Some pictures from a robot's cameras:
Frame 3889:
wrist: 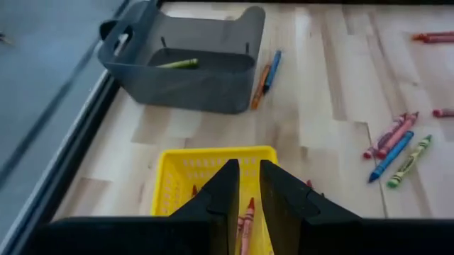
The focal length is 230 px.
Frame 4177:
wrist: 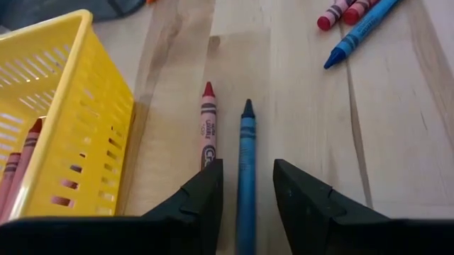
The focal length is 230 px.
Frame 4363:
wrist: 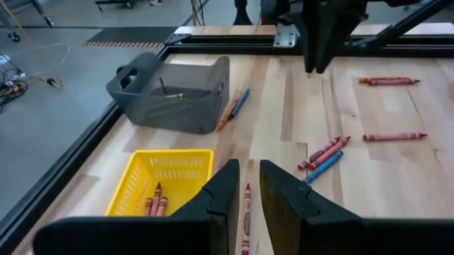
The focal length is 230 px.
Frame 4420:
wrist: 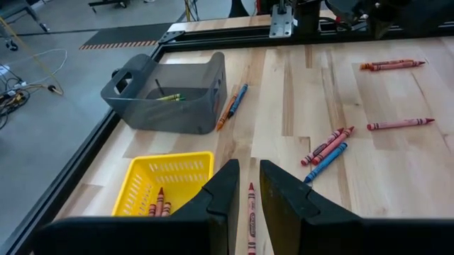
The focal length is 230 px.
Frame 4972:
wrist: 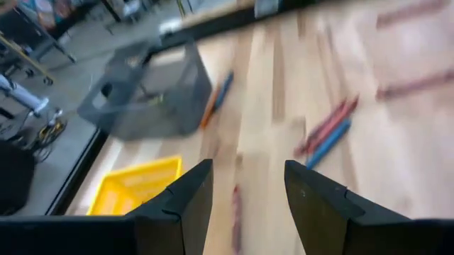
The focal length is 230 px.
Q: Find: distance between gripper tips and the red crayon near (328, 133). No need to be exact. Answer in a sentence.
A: Distance from the claw tips to the red crayon near (328, 133) is estimated at 0.18 metres.
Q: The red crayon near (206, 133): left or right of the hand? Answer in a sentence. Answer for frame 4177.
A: Relative to the gripper, the red crayon near (206, 133) is on the left.
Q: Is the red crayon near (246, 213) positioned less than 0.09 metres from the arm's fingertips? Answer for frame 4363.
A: Nope.
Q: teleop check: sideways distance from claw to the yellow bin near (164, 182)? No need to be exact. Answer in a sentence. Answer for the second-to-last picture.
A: For the fingers to line up with the yellow bin near (164, 182), the hand should shift 0.10 metres left.
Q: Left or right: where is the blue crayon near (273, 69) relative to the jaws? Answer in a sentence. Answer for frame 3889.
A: Relative to my fingers, the blue crayon near (273, 69) is on my right.
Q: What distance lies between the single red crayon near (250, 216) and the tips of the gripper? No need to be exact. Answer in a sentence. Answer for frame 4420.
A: The gap between the jaw tips and the single red crayon near (250, 216) is about 0.20 metres.
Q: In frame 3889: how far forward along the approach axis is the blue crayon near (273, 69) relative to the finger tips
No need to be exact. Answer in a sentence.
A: The forward offset of the blue crayon near (273, 69) from the gripper's fingertips along the approach axis is 0.26 metres.
